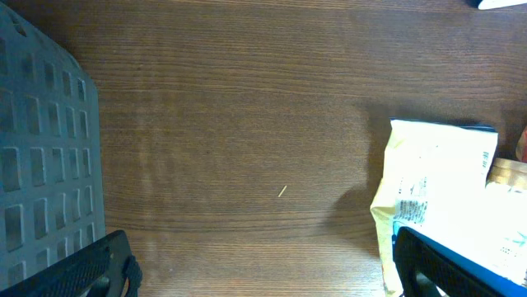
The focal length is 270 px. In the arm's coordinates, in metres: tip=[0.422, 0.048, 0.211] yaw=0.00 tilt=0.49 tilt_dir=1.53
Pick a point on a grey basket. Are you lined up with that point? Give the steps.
Grey basket: at (52, 203)
Where the gripper would land: (259, 183)
Offset right in the picture ≈ -0.171 m
Offset up in the picture ≈ -0.009 m
Picture right, in the arm's axes = (cos(yaw), sin(yaw)) = (cos(0.00), sin(0.00)) = (1.000, 0.000)
Picture up, in the arm's axes = (-sin(yaw), cos(yaw)) = (0.000, 1.000)
Move = offset right × picture right + offset up × picture up = -0.171 × (1.000, 0.000) + (-0.009) × (0.000, 1.000) = (-0.171, -0.009) m
Target = tip + move = (0.422, 0.048) + (-0.171, -0.009) = (0.251, 0.039) m
Length of the move = √((-0.171)² + (-0.009)²) = 0.171 m
Lined up (within 0.02 m)? 0.171 ≥ 0.02, so no
